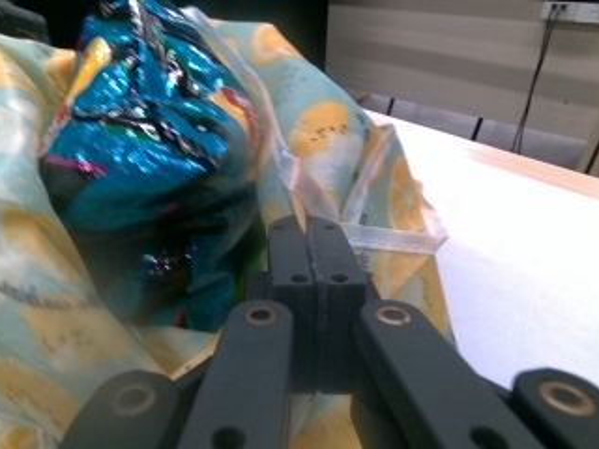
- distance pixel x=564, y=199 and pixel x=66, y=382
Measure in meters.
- Around 0.448 m
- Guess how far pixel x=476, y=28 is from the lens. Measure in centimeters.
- Around 137.5 cm
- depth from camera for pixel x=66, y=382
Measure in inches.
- Around 3.2 in
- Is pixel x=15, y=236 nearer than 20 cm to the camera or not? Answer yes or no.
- Yes
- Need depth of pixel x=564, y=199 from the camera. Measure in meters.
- Around 0.408 m
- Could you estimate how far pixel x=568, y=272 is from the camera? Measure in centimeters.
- Around 33.3 cm
